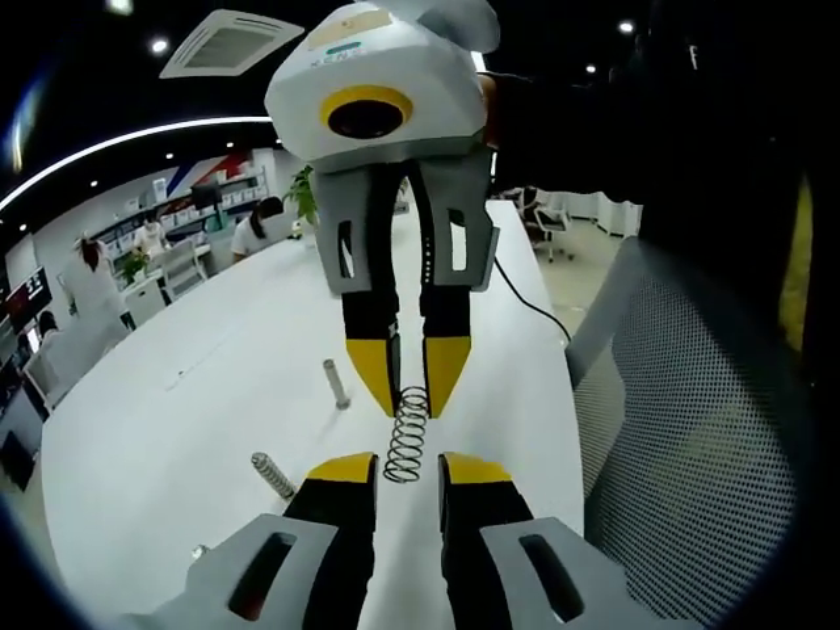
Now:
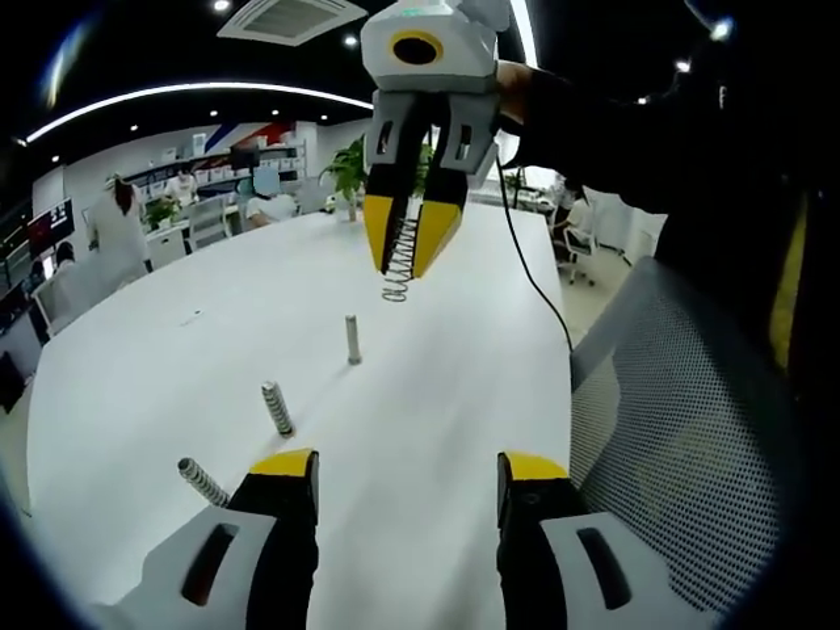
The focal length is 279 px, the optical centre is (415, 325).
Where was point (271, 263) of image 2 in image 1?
[245, 305]
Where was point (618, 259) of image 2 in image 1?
[593, 228]
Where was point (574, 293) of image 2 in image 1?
[555, 272]
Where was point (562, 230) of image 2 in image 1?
[532, 211]
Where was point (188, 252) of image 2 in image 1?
[167, 302]
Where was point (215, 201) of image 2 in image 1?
[185, 244]
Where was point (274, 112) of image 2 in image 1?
[229, 144]
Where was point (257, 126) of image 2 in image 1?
[215, 161]
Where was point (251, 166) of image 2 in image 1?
[214, 202]
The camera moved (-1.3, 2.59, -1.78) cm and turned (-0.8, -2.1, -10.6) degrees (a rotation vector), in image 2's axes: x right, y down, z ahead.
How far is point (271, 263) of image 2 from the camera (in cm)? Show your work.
Same point in image 1: (245, 305)
Lens distortion: too large to triangulate
Depth ≈ 61.7 cm
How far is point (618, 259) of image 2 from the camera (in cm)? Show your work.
Same point in image 1: (593, 228)
Lens distortion: too large to triangulate
Depth ≈ 398.6 cm
